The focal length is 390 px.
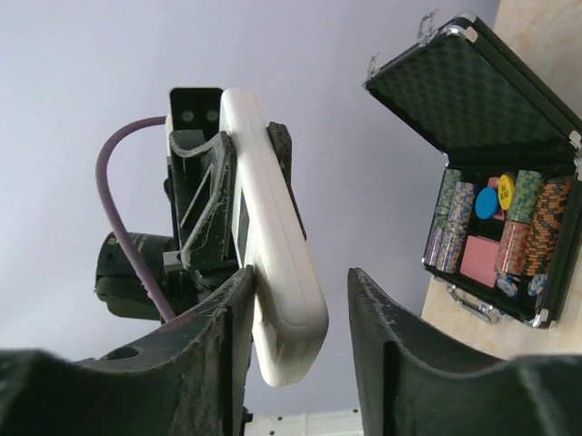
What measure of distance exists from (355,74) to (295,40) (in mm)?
127

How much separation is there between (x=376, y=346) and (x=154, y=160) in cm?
69.5

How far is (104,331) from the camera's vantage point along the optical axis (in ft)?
2.443

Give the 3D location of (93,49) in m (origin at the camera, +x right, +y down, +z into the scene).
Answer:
(-0.335, -0.286, 0.683)

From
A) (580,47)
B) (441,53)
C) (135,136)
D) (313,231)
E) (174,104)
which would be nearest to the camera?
(174,104)

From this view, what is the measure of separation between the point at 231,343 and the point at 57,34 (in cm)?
76.5

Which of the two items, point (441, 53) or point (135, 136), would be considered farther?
point (135, 136)

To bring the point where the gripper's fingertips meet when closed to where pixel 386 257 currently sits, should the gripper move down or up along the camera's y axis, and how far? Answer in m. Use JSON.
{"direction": "down", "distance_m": 0.060}

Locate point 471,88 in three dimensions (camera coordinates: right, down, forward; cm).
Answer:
(22.8, -16.3, 48.3)

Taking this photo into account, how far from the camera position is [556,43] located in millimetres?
546

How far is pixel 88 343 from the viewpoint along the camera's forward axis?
0.745 metres

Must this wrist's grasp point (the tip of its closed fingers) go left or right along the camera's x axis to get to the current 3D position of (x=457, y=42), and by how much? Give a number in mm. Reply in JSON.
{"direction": "right", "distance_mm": 173}

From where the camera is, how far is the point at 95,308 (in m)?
0.738

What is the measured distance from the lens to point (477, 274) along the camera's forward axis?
1.915 feet

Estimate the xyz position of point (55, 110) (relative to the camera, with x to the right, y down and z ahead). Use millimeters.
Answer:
(-399, -183, 687)

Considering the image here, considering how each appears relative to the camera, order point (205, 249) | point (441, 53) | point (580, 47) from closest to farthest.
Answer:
point (205, 249) < point (441, 53) < point (580, 47)

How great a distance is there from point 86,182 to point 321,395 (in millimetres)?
617

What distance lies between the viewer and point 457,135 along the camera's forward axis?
0.632 m

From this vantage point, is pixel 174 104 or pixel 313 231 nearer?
pixel 174 104

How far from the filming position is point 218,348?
0.080 m

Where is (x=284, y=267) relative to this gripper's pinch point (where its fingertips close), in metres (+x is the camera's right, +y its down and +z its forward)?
(-0.006, -0.006, -0.022)

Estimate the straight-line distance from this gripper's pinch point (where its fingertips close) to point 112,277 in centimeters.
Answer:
19.8

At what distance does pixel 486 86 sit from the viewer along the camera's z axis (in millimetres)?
461

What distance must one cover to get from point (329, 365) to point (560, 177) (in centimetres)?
56.1

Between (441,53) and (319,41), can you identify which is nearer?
(441,53)

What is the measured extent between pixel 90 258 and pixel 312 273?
2.314ft

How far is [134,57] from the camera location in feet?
2.273
